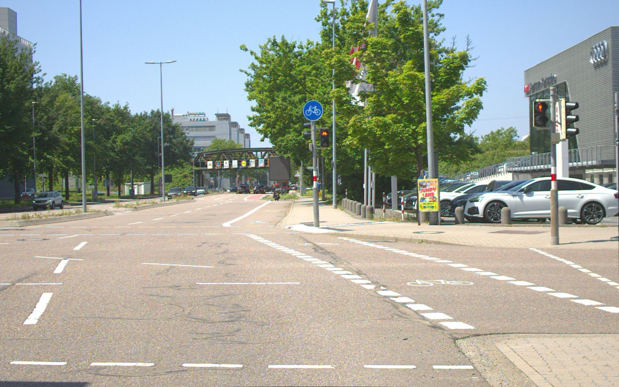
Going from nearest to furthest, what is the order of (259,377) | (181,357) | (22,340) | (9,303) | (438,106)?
(259,377), (181,357), (22,340), (9,303), (438,106)

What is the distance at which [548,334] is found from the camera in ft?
34.0

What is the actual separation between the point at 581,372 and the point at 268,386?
2374 millimetres

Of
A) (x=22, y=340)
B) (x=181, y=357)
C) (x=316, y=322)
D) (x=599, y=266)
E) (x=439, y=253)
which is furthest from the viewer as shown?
(x=439, y=253)

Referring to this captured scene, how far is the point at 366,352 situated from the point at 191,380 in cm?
184

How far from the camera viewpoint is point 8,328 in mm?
10693

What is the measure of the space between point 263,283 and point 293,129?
52.3 metres

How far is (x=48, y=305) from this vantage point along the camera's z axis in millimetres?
12552

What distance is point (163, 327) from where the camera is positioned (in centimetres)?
1077

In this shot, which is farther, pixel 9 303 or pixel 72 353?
pixel 9 303

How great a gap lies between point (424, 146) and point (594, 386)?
24480 mm

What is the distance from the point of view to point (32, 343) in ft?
31.8

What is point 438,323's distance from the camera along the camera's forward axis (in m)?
11.1

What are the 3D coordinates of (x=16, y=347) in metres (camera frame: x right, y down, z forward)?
(-2.50, 1.35, 9.47)

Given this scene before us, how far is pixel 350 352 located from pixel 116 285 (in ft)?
20.5

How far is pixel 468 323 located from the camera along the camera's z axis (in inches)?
435

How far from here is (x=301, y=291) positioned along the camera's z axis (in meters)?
14.1

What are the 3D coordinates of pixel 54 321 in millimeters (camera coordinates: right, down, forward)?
(-2572, 1330, 11214)

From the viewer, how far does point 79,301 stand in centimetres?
1303

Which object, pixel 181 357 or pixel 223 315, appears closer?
pixel 181 357

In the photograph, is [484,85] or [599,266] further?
[484,85]

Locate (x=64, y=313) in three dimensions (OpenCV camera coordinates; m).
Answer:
(-2.60, 1.32, 11.85)

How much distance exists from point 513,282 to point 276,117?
63.1 meters
